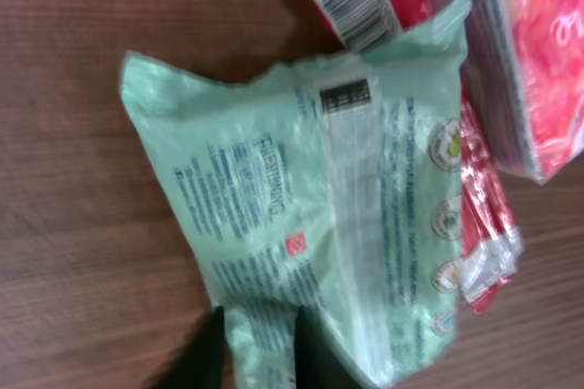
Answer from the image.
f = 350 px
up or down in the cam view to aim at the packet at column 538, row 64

Up

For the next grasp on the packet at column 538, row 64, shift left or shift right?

Right

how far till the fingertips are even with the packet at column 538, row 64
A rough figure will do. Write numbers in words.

Two centimetres

